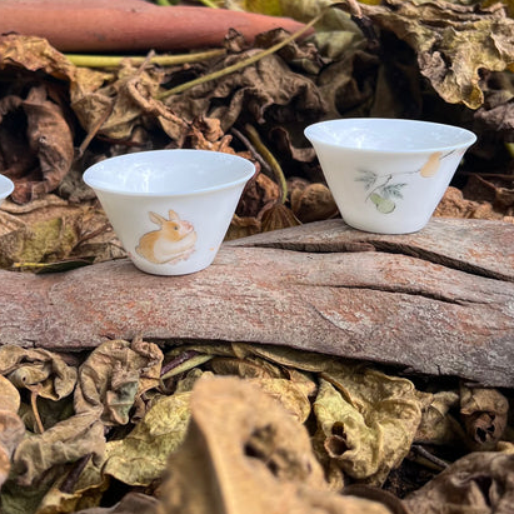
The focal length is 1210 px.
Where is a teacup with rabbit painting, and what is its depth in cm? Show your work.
Location: (170, 204)
Endpoints: (103, 206), (239, 199)
Span in pixels = √((239 − 103)² + (206 − 199)²) = 136 px
True span ≈ 5.0 cm
Depth = focal length × true span / span in pixels = 1210 × 5.0 / 136 = 44.5 cm
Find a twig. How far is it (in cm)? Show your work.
Location: (241, 61)
Endpoints: (158, 99), (323, 14)
Span in pixels = √((323 − 158)² + (99 − 14)²) = 186 px
True span ≈ 8.0 cm
Depth = focal length × true span / span in pixels = 1210 × 8.0 / 186 = 52.0 cm
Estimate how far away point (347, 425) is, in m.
0.397
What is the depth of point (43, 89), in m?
0.529
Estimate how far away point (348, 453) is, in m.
0.386
